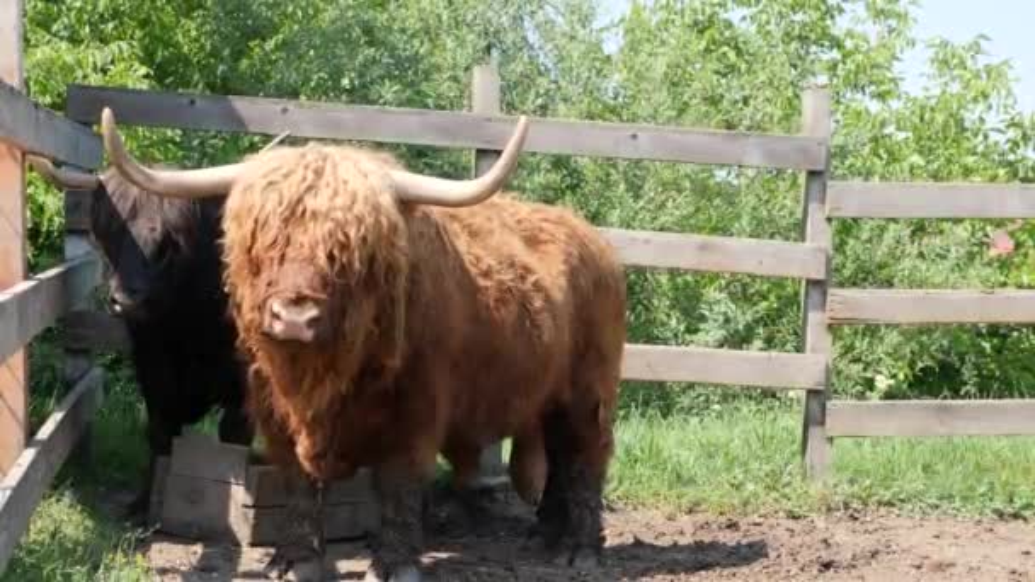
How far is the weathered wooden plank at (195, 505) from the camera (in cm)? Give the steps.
Opposite edges: (161, 503), (240, 503)
Physical span ≈ 32.7 cm
Apparent span = 240 - 161 = 79 px
Focal length ≈ 1420 px
Distance = focal length * physical span / apparent span = 1420 * 32.7 / 79 = 587.8 cm
